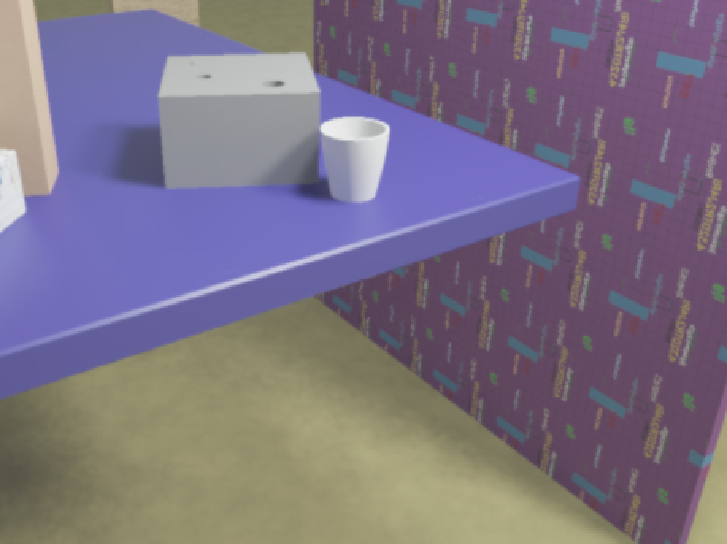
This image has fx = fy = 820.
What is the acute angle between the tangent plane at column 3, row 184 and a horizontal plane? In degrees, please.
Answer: about 90°
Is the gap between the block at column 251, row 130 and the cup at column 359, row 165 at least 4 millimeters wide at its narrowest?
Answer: yes
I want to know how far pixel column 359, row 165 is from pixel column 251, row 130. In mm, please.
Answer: about 88 millimeters
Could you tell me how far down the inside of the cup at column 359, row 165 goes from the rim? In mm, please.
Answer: about 47 millimeters
